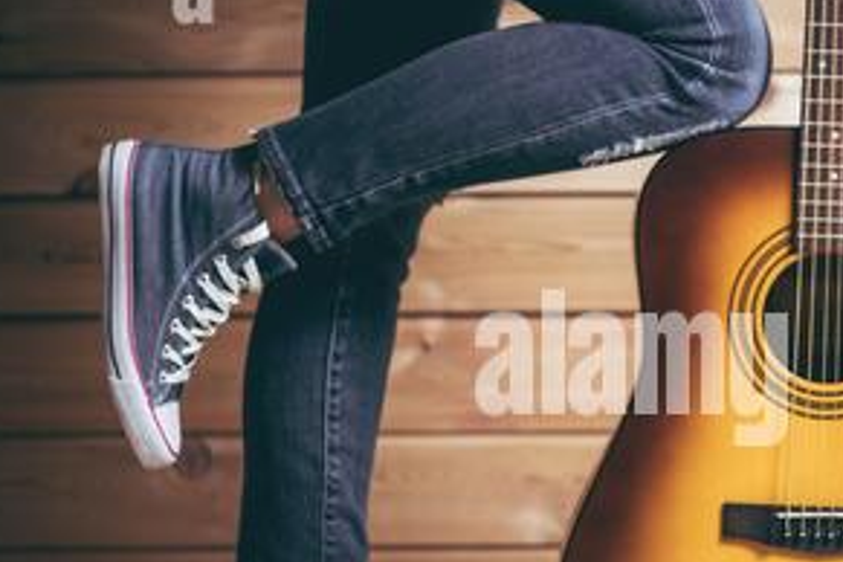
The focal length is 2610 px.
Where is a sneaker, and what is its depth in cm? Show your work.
Pixel: (175, 273)
Edges: (143, 464), (192, 149)
Size in pixels = √((192 − 143)² + (464 − 149)²) = 319 px
True size ≈ 24.5 cm
Depth = focal length × true size ÷ size in pixels = 2610 × 24.5 ÷ 319 = 200.5 cm
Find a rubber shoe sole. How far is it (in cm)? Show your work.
Pixel: (123, 317)
Edges: (108, 146), (146, 467)
Size in pixels = √((146 − 108)² + (467 − 146)²) = 323 px
True size ≈ 24.9 cm
Depth = focal length × true size ÷ size in pixels = 2610 × 24.9 ÷ 323 = 201.2 cm
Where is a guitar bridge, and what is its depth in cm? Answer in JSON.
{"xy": [821, 528], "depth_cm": 215.3}
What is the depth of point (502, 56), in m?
1.997
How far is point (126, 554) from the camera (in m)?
2.584
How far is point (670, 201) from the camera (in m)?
2.166
